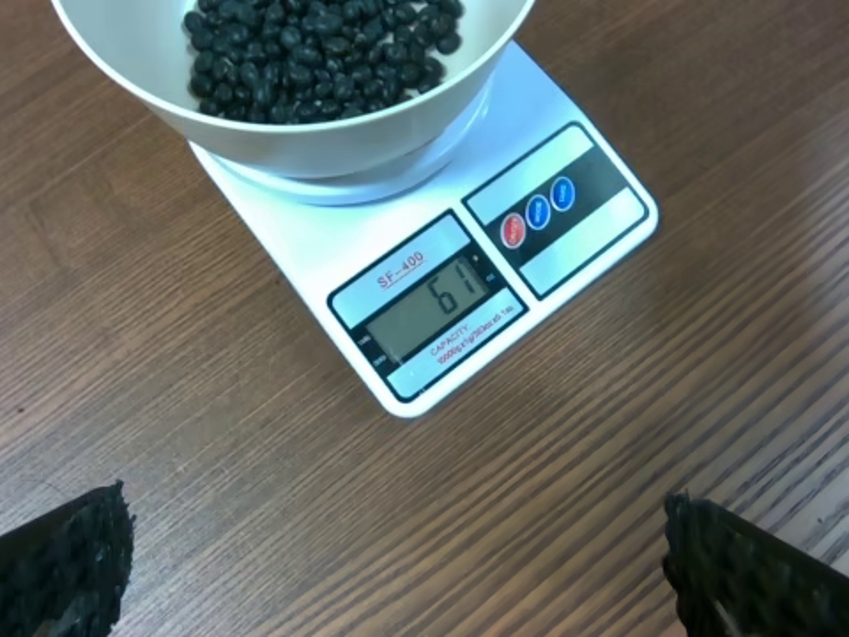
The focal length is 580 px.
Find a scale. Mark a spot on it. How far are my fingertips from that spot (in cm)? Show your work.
Where the fingertips would meet: pixel (406, 523), depth ≈ 9.5 cm
Scale: pixel (435, 248), depth ≈ 24.5 cm
Ahead = object depth - fingertip depth = 24.5 - 9.5 = 15.0 cm
Right of the fingertips ≈ 1.1 cm
Down from the fingertips ≈ -6.4 cm
Distance = √(ahead² + right² + down²) = √(15.0² + 1.1² + (-6.4)²) = 16.3 cm
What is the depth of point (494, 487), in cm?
24.3
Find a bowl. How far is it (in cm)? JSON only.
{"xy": [130, 34], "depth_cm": 21.4}
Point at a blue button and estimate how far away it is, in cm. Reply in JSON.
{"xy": [565, 186], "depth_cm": 25.4}
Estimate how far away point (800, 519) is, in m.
0.243
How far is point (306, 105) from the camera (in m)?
0.225
